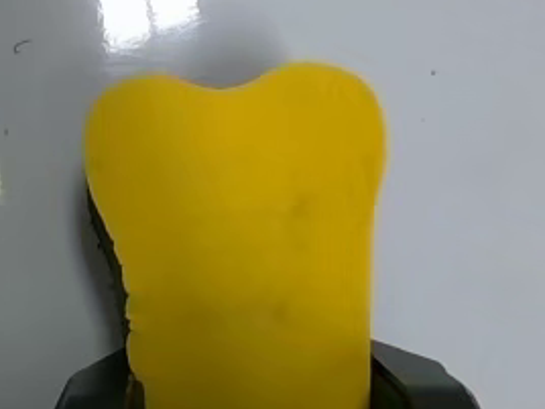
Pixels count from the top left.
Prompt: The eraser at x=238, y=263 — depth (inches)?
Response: 3.4 inches.

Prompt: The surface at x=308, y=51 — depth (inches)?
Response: 4.4 inches.

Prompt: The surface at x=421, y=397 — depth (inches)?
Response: 3.2 inches.

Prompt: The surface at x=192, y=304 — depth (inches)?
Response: 3.3 inches.

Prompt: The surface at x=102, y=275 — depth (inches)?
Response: 4.0 inches.

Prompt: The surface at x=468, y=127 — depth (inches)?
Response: 4.6 inches.

